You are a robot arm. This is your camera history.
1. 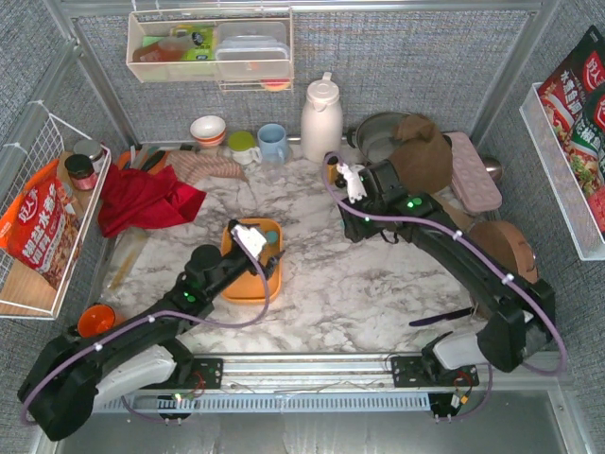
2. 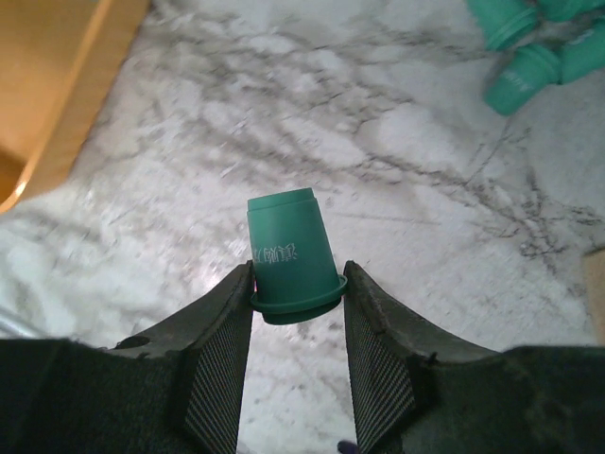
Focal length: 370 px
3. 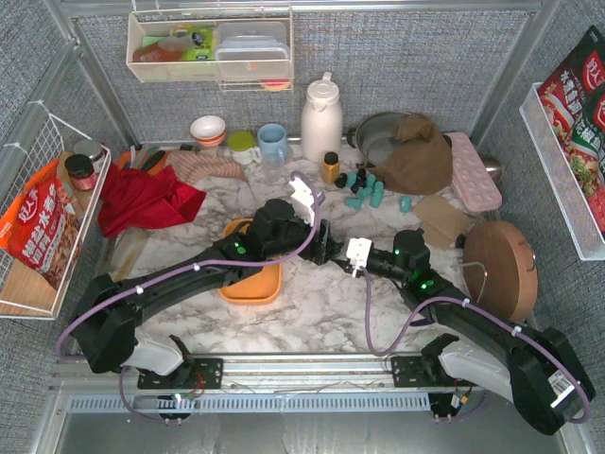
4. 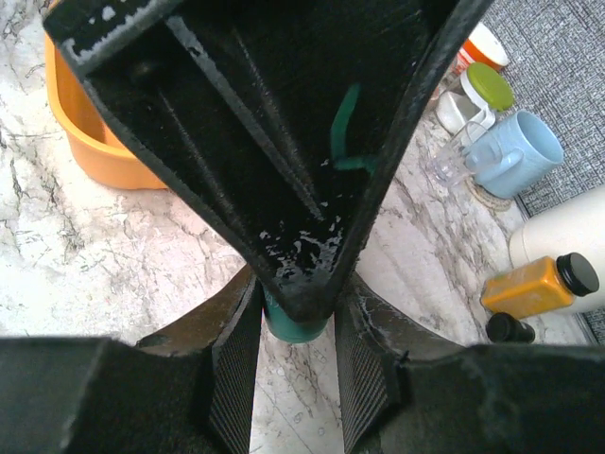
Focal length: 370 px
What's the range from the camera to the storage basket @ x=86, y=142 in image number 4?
Roughly 0.234 m.
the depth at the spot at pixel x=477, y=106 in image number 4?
Maybe 0.522 m.
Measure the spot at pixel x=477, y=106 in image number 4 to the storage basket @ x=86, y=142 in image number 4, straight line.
The distance is about 0.493 m.
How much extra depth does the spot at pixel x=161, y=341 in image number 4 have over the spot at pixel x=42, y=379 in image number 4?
That's about 0.043 m.
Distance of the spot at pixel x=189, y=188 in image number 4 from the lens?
Around 0.081 m.
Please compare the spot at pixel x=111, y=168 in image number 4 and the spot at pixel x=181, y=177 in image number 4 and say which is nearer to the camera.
The spot at pixel x=181, y=177 in image number 4 is closer.
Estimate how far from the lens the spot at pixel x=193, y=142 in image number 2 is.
0.307 m or so.
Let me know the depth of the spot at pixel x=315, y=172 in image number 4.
It's 0.078 m away.
